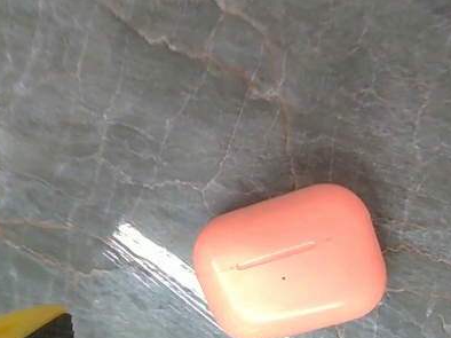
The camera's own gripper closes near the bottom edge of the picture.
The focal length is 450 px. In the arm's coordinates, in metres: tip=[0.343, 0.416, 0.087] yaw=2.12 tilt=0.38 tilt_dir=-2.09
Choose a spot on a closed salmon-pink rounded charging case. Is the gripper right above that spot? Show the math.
Closed salmon-pink rounded charging case: at (290, 260)
Where the gripper would land: (295, 257)
Gap right in the image ≈ -0.002 m
Gap up in the image ≈ -0.001 m
Image right, in the arm's axes = (cos(yaw), sin(yaw)) = (cos(2.12), sin(2.12)) = (-0.522, 0.853)
Image up, in the arm's axes = (-sin(yaw), cos(yaw)) = (-0.853, -0.522)
Move = gap right · image right + gap up · image up = -0.002 · (-0.522, 0.853) + (-0.001) · (-0.853, -0.522) = (0.002, -0.001) m
New position = tip + move = (0.343, 0.416) + (0.002, -0.001) = (0.345, 0.415) m
Distance to move = √(0.002² + (-0.001)²) = 0.002 m
Lined up (within 0.02 m)? 0.002 < 0.02, so yes
